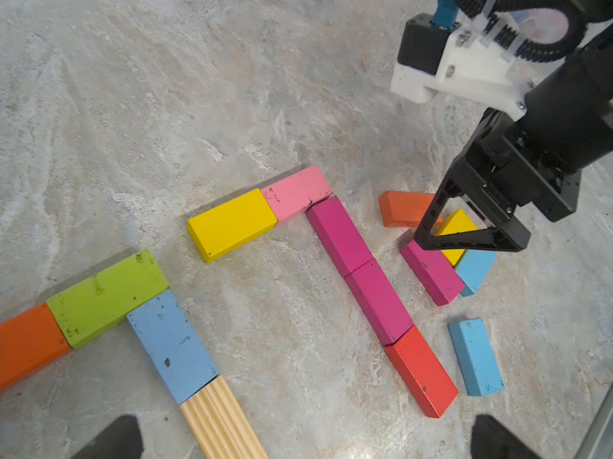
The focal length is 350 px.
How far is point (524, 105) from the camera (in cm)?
21.1
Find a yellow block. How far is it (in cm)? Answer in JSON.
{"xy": [230, 225], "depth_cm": 24.6}
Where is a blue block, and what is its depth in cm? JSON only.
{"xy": [168, 337], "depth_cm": 20.7}
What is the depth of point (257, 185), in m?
0.282
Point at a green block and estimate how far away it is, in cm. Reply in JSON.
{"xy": [92, 307], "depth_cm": 19.8}
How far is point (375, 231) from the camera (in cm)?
30.8
